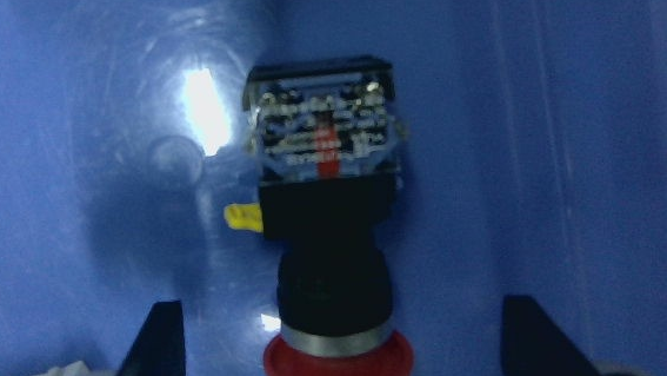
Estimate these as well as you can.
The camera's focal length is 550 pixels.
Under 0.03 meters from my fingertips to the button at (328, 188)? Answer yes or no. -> No
